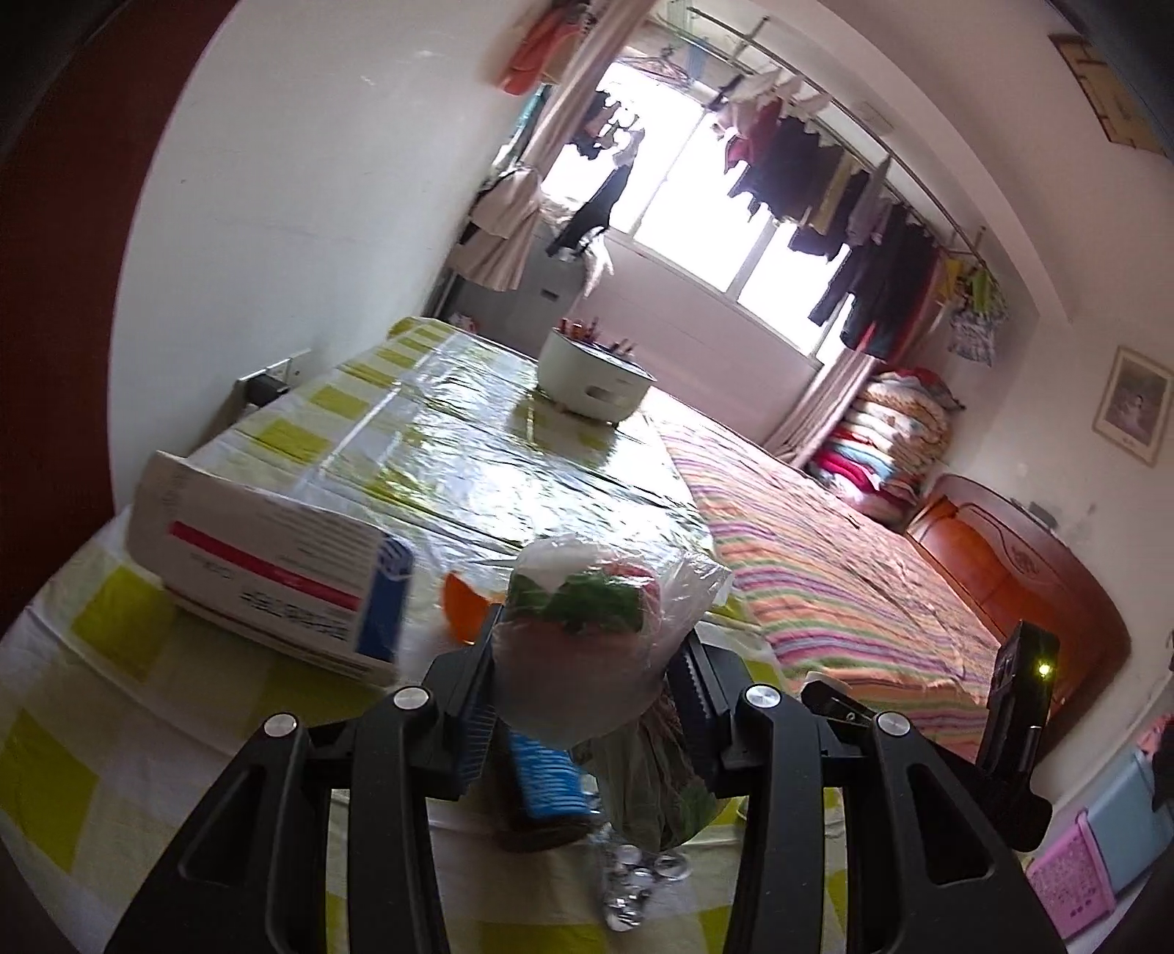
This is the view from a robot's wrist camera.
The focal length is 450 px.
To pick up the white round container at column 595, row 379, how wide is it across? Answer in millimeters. 123
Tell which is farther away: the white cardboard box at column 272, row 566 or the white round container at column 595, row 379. white round container
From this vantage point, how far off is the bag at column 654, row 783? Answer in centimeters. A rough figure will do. 10
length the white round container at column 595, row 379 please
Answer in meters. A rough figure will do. 0.21
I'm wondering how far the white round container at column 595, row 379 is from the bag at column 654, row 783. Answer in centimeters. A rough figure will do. 73
